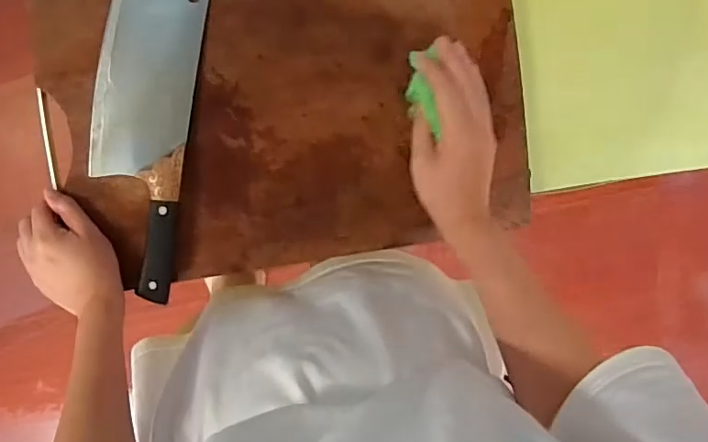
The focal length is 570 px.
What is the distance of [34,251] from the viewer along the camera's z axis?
44.1 centimetres

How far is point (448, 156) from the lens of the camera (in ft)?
1.51

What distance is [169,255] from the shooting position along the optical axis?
0.47 metres

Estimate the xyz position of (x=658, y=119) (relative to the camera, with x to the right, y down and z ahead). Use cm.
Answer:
(34.4, -12.5, 56.8)

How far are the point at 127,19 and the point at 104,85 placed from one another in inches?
2.42

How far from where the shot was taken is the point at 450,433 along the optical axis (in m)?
0.29

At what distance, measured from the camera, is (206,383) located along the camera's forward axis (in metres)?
0.42

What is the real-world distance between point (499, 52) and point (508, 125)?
0.07m

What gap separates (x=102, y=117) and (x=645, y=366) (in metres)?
0.47

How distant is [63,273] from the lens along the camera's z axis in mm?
440

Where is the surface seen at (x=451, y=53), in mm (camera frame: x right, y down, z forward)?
(86, -149, 480)

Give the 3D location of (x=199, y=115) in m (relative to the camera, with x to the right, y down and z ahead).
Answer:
(-0.134, -0.095, 0.477)

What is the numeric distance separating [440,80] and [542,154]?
0.16 meters

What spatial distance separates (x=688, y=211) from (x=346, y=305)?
56.65 inches

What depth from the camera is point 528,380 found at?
1.308 ft

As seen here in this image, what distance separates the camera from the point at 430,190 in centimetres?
47.2

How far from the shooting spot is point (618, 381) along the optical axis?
329mm
